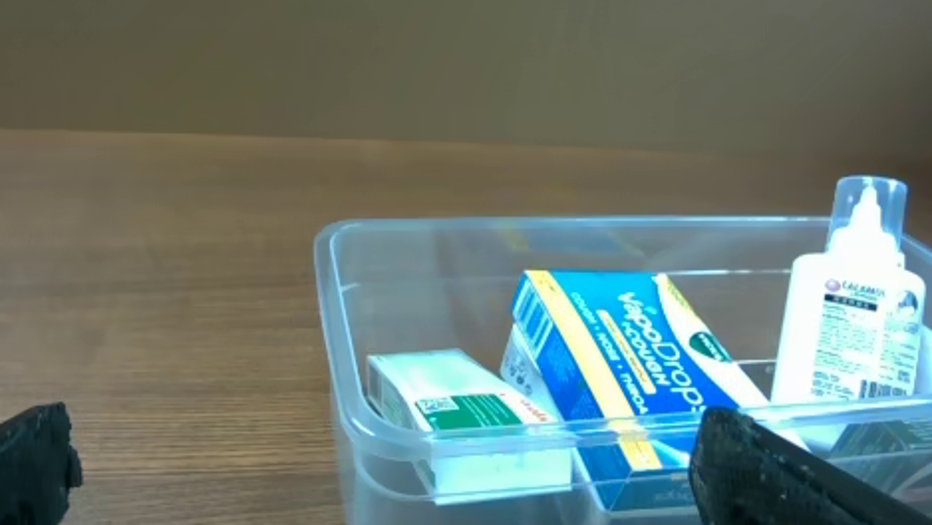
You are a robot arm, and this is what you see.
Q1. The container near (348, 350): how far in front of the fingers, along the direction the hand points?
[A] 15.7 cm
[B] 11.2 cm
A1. [B]

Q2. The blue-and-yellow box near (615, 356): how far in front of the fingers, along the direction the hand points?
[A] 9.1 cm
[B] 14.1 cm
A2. [B]

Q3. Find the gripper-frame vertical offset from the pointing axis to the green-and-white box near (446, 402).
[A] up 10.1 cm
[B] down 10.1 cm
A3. [B]

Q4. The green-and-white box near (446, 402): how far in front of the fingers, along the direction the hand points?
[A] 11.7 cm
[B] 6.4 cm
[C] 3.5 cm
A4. [A]

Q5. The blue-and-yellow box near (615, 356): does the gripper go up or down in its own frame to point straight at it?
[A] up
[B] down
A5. [B]

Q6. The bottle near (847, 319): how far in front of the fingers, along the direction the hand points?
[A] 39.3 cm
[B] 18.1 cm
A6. [B]

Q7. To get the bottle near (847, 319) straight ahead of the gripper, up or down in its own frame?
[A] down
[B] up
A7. [A]

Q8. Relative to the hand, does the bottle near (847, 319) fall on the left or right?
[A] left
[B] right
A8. [B]

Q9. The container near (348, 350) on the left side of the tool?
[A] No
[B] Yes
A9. [B]

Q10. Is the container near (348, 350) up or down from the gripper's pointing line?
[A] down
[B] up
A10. [A]

